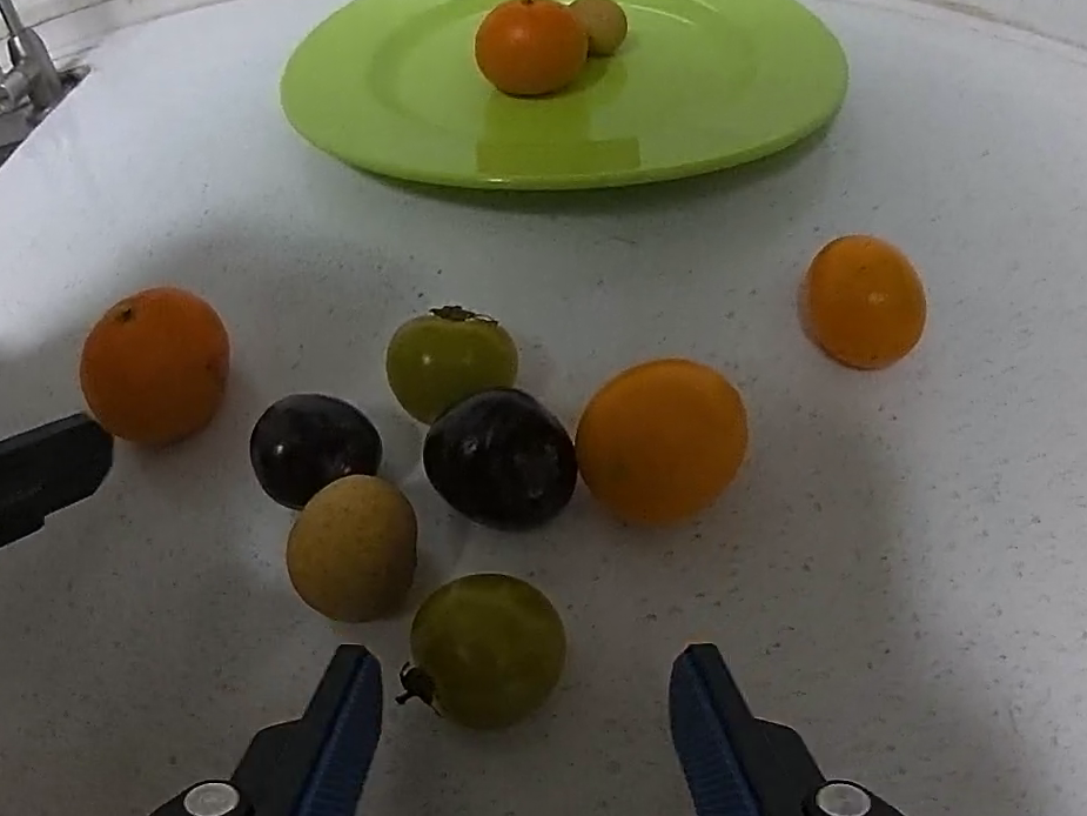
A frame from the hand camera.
* **grip width for the dark green tomato at (x=498, y=456):** 3.0 cm
* **farther one between the plate at (x=720, y=74) and the orange at (x=152, y=372):** the plate
* **the dark green tomato at (x=498, y=456) depth estimate:** 13.8 cm
